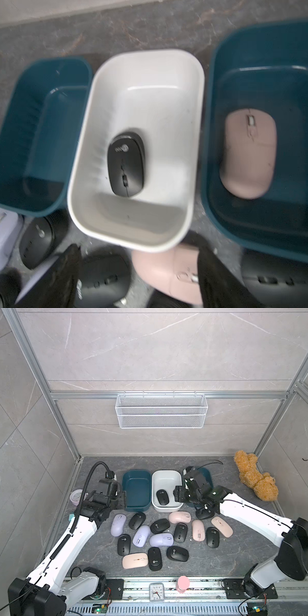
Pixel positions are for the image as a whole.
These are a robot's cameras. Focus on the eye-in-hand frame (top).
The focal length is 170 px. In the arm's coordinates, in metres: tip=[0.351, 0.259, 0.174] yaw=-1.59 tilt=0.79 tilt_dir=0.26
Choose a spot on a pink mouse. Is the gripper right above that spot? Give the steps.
Pink mouse: at (169, 272)
Going straight down, the gripper lands at: (171, 226)
Error right in the picture ≈ -0.002 m
Error up in the picture ≈ -0.046 m
Picture right, in the arm's axes = (cos(yaw), sin(yaw)) = (cos(-1.59), sin(-1.59)) = (-0.019, -1.000)
Picture up, in the arm's axes = (-sin(yaw), cos(yaw)) = (1.000, -0.019)
Move = error right · picture right + error up · picture up = -0.002 · (-0.019, -1.000) + (-0.046) · (1.000, -0.019) = (-0.046, 0.003) m
Goal = tip + move = (0.351, 0.259) + (-0.046, 0.003) = (0.305, 0.262) m
Distance to move = √((-0.046)² + 0.003²) = 0.046 m
Lined up (within 0.02 m)? 0.046 ≥ 0.02, so no
